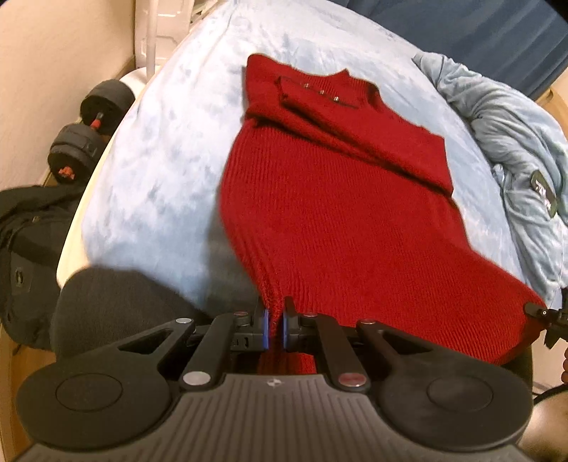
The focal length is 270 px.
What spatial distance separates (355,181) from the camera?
1.121 feet

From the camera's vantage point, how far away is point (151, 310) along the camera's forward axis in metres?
0.207

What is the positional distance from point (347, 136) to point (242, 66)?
0.253m

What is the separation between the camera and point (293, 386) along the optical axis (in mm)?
58

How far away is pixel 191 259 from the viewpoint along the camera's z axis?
25.6 centimetres

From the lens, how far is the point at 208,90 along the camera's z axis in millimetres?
377

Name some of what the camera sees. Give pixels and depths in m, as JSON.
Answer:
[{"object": "red sweater", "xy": [320, 199], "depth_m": 0.304}]

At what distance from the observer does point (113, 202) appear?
0.258m

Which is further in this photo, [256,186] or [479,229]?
[479,229]

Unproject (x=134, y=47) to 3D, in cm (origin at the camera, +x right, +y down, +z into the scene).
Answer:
(-65.1, -86.8, 84.7)

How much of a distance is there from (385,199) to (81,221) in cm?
39.6

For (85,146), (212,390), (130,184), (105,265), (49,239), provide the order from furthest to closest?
(85,146)
(49,239)
(130,184)
(105,265)
(212,390)

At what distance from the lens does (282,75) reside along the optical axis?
401 millimetres

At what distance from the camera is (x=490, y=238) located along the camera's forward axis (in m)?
0.514

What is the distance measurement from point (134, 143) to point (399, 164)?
1.295ft

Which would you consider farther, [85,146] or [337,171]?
[85,146]

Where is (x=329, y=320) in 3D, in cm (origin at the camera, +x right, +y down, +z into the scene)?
(2.1, 3.2, 9.7)

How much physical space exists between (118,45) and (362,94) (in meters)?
0.982
